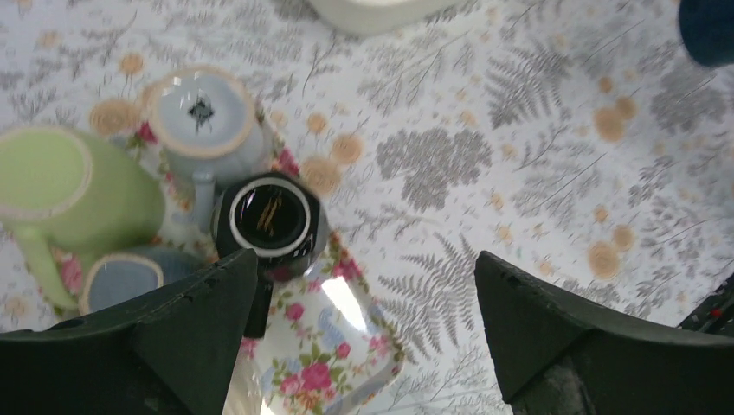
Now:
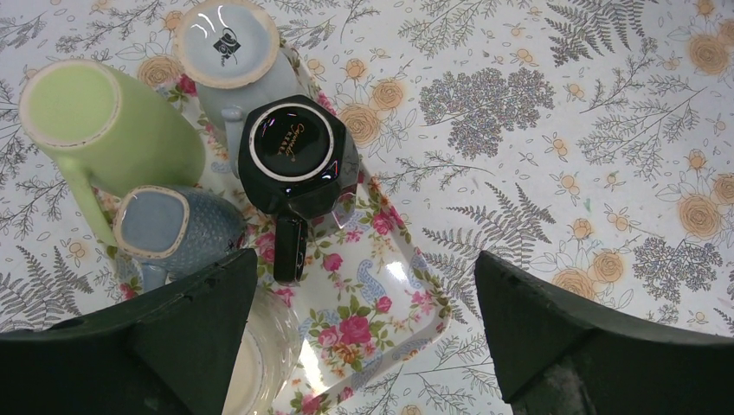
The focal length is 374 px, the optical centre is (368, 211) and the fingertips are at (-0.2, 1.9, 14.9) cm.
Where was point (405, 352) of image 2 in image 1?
[363, 395]
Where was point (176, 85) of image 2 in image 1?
[135, 132]
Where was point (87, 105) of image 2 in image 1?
[54, 173]
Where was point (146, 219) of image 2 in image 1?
[116, 288]
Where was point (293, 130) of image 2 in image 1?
[271, 204]
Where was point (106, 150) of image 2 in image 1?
[70, 217]
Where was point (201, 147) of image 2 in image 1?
[161, 198]
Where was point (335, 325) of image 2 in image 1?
[297, 373]
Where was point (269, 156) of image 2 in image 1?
[249, 229]
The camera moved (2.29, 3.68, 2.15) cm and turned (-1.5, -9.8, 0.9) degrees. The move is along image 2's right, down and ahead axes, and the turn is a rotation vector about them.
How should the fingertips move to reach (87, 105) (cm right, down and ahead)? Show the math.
In image 1: (54, 173)
Lens distortion: small
With the camera's turn undone = (54, 173) rotated by (1.5, 9.8, -0.9) degrees = (149, 172)
Disparity in y = 172 − 105 = 67 px
Pixels from centre = 172 − 211 = -39 px
Depth = (focal length × move down − pixels from centre × move ahead) ÷ disparity = (374 × 3.68 − (-39) × 2.15) ÷ 67 = (1376.32 − (-83.85)) ÷ 67 = 1460.17 ÷ 67 = 21.8 cm
Right of the camera ≈ -16.6 cm
Down from the camera ≈ -6.3 cm
Offset = (right, down, depth) − fingertips = (-16.6, -6.3, 21.8) − (-0.2, 1.9, 14.9) = (-16.4, -8.2, 6.9) cm
Between the fingers? no
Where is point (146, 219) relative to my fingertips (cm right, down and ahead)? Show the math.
In image 1: (116, 288)
Lens distortion: small
With the camera's turn undone = (116, 288) rotated by (1.5, 9.8, -0.9) degrees = (202, 274)
Disparity in x = 202 − 146 = 56 px
Pixels from centre = 202 − 368 = -166 px
Depth = (focal length × move right − pixels from centre × move ahead) ÷ disparity = (374 × 2.29 − (-166) × 2.15) ÷ 56 = (856.46 − (-356.9)) ÷ 56 = 1213.36 ÷ 56 = 21.7 cm
Right of the camera ≈ -13.1 cm
Down from the camera ≈ 0.4 cm
Offset = (right, down, depth) − fingertips = (-13.1, 0.4, 21.7) − (-0.2, 1.9, 14.9) = (-12.9, -1.5, 6.8) cm
Between the fingers? no
